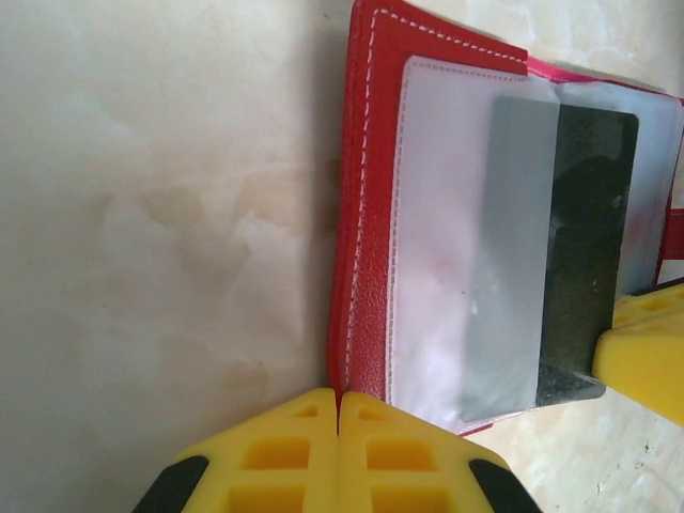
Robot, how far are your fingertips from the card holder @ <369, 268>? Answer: 33 mm
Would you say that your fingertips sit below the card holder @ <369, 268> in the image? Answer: yes
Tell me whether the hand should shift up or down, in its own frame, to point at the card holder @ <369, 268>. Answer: up
